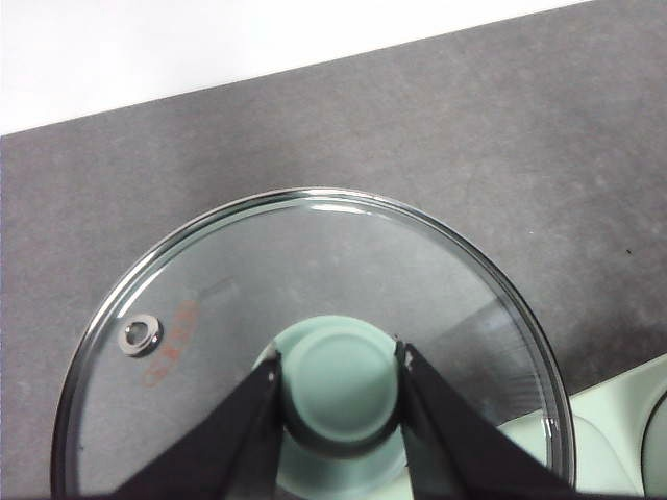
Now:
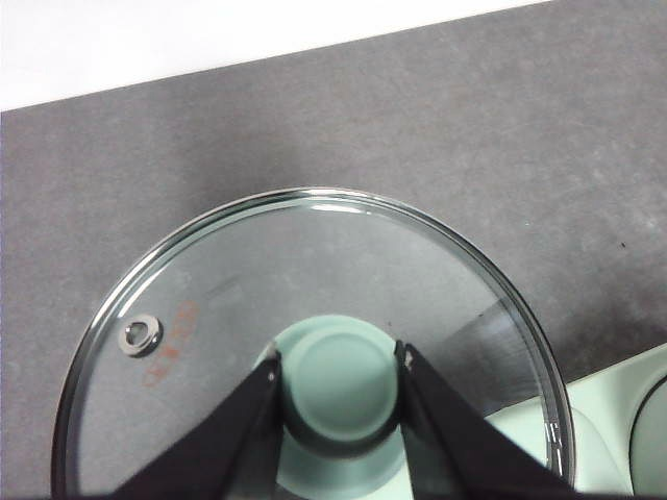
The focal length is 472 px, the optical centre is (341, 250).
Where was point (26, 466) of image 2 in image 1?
[37, 485]
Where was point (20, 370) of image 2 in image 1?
[30, 389]
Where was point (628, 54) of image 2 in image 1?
[628, 61]
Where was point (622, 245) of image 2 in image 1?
[628, 251]
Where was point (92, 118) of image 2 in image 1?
[98, 137]
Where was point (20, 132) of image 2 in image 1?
[28, 153]
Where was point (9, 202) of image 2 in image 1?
[18, 222]
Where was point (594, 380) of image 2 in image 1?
[603, 389]
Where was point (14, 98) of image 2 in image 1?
[21, 120]
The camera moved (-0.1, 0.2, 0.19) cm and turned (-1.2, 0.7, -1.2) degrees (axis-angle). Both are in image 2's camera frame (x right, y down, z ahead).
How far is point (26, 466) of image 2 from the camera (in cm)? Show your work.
Match in image 1: (37, 485)
Lens distortion: small
Corrected for the turn = (37, 485) rotated by (1.2, -0.7, 1.2) degrees = (27, 468)
Parallax in y = 468 − 466 = 2 px, too small to triangulate
Depth ≈ 30.7 cm
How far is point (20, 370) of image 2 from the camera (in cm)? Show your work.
Match in image 1: (30, 389)
Lens distortion: small
Corrected for the turn = (30, 389) rotated by (1.2, -0.7, 1.2) degrees = (21, 373)
Parallax in y = 373 − 370 = 3 px, too small to triangulate
Depth ≈ 33.1 cm
